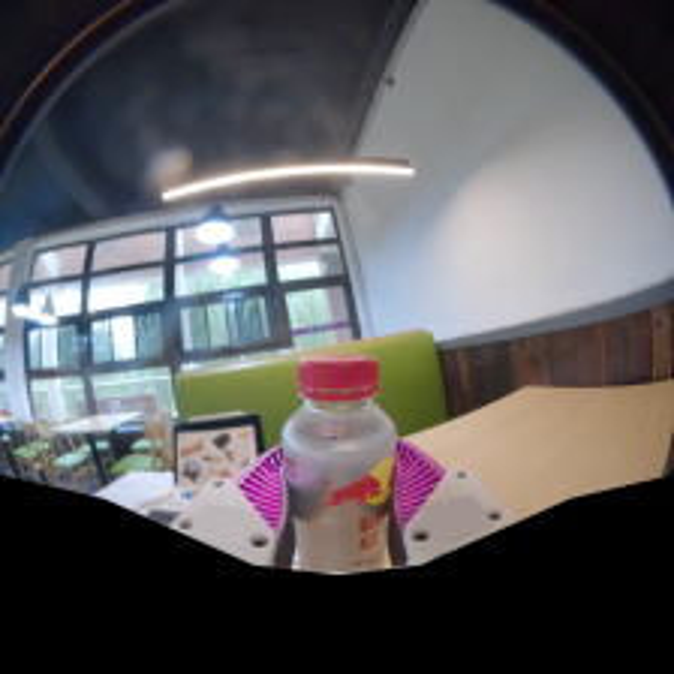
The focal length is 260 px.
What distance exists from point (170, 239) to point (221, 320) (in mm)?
1326

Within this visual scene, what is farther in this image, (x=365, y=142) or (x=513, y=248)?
(x=365, y=142)

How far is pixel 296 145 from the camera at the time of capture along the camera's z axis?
2.252m

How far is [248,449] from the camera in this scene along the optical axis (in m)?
0.542

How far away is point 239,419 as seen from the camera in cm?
59.0

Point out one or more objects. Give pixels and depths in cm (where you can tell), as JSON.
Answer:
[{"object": "green sofa", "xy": [257, 386], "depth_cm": 111.3}, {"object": "red screw cap", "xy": [341, 377], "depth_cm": 9.8}, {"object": "linear ceiling light", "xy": [287, 173], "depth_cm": 98.8}, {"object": "light wooden table", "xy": [558, 437]}]

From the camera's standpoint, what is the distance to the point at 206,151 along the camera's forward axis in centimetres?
198.9

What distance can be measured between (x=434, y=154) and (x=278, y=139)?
1.753 metres

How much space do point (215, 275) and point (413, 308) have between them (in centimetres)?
231.6

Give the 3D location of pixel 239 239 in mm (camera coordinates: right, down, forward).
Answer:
(-1254, -1215, 2996)

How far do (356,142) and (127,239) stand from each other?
3.069 metres

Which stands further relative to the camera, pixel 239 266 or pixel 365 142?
pixel 239 266

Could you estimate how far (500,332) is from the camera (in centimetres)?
85.6

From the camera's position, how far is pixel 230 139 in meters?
1.942

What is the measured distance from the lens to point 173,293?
2.664 m

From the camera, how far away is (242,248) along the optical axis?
9.805 feet

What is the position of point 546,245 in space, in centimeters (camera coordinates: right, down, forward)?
(84.0, -36.6, 75.7)
